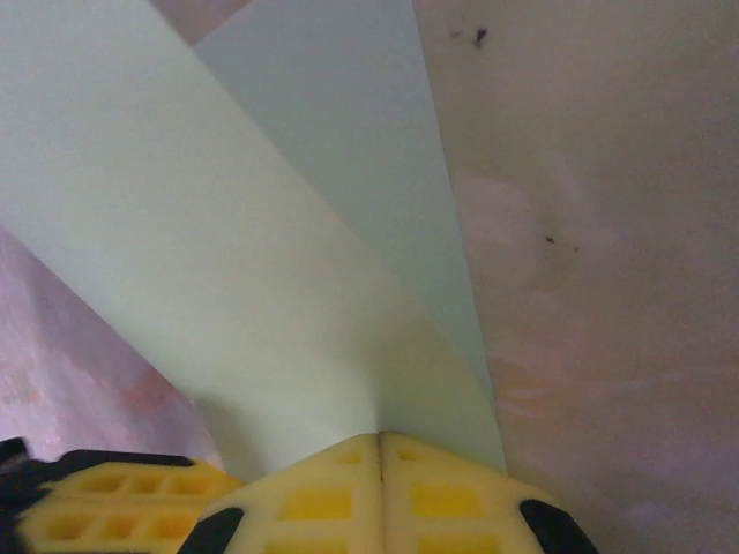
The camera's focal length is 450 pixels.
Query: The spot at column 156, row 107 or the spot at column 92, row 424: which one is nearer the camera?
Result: spot at column 156, row 107
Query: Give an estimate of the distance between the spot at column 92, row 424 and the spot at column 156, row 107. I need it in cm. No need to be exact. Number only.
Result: 19
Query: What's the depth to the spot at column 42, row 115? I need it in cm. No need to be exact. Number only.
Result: 15
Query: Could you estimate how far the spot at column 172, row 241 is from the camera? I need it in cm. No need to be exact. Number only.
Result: 12
